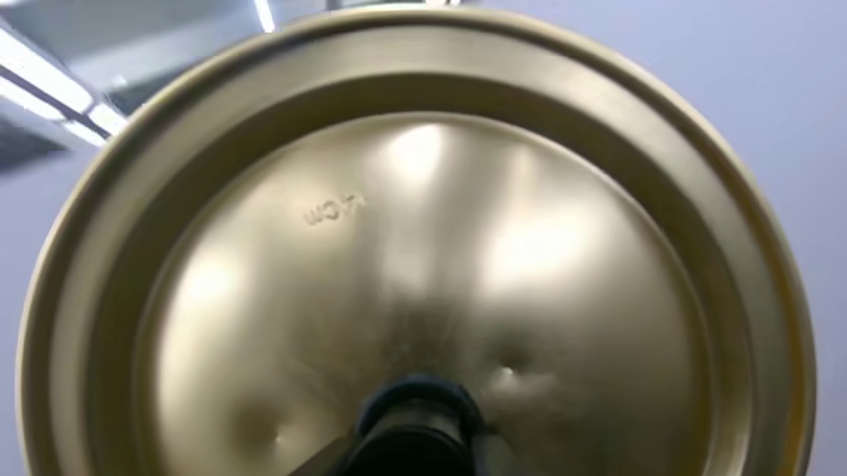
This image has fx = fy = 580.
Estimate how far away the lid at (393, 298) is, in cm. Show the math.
Physical size ≈ 19.5 cm
Edges: (34, 280), (807, 320)
Apparent size = √((807 − 34)² + (320 − 280)²) = 774 px
Distance = focal length × physical size / apparent size = 580 × 19.5 / 774 = 14.6 cm
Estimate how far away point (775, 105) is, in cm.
46.3
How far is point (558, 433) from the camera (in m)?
0.155
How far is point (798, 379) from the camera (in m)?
0.149
